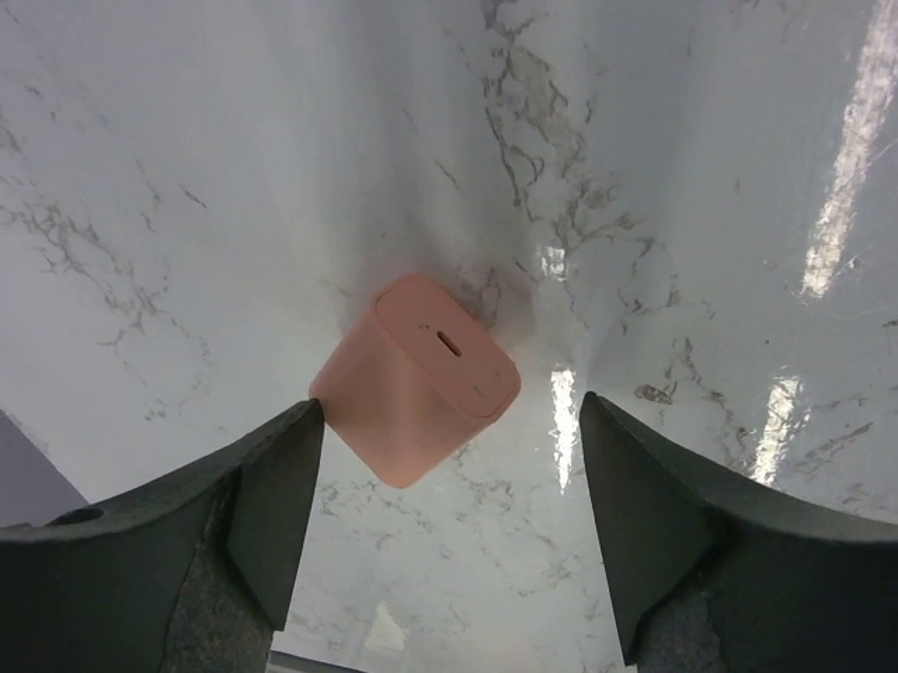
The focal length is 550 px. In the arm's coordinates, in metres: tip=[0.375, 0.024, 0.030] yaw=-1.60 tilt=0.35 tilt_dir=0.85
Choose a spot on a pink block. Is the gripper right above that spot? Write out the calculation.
Pink block: pixel (416, 379)
Where the gripper would land: (451, 407)
Offset right in the image ≈ -0.005 m
Offset up in the image ≈ 0.020 m
Image right, in the arm's axes = (cos(yaw), sin(yaw)) = (cos(-1.60), sin(-1.60)) = (-0.029, -1.000)
Image up, in the arm's axes = (-sin(yaw), cos(yaw)) = (1.000, -0.029)
Move = offset right × image right + offset up × image up = -0.005 × (-0.029, -1.000) + 0.020 × (1.000, -0.029) = (0.020, 0.004) m
Goal = tip + move = (0.375, 0.024) + (0.020, 0.004) = (0.395, 0.028) m
Distance to move = √(0.020² + 0.004²) = 0.02040 m
Lined up (within 0.02 m)? 0.02040 ≥ 0.02, so no
